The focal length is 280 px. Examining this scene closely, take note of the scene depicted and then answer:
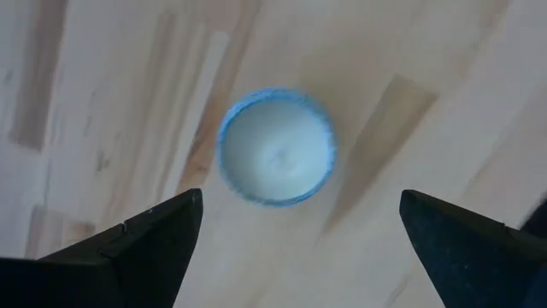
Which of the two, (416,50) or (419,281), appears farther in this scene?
(419,281)

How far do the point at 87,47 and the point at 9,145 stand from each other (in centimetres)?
8.9

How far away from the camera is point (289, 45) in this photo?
0.164 m

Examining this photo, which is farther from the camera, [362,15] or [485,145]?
[485,145]

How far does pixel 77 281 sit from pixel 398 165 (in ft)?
0.611

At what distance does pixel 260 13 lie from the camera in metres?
0.158

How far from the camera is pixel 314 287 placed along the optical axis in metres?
0.226

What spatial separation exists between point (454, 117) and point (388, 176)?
0.184 ft

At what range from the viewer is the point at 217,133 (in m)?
0.182

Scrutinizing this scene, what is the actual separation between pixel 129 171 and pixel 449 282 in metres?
0.190

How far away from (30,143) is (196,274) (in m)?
0.149

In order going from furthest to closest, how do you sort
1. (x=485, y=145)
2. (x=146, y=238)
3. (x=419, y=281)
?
(x=419, y=281)
(x=485, y=145)
(x=146, y=238)

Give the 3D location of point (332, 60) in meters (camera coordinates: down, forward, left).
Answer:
(-0.058, 0.167, -0.034)

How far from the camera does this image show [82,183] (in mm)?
193

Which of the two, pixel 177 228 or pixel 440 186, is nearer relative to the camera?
pixel 177 228

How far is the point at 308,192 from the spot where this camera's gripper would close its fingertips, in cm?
5.0

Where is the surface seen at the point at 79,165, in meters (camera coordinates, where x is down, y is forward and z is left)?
(0.006, 0.189, 0.135)

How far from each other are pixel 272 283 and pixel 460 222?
18.1 cm

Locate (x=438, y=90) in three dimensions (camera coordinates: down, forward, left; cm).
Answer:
(-4.2, 17.2, -10.3)

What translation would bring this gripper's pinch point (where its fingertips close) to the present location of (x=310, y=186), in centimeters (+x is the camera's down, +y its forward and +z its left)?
(-0.2, 5.1, -1.0)

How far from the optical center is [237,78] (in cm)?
17.0

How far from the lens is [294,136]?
15.1 cm

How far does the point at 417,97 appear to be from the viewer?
17.4 cm

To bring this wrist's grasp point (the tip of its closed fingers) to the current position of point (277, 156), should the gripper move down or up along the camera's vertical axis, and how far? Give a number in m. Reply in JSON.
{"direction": "up", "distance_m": 0.019}

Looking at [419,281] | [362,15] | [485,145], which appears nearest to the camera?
[362,15]

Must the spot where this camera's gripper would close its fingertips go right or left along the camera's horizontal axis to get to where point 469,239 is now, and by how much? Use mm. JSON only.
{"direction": "right", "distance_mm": 40}

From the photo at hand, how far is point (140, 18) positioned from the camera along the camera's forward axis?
0.158 metres
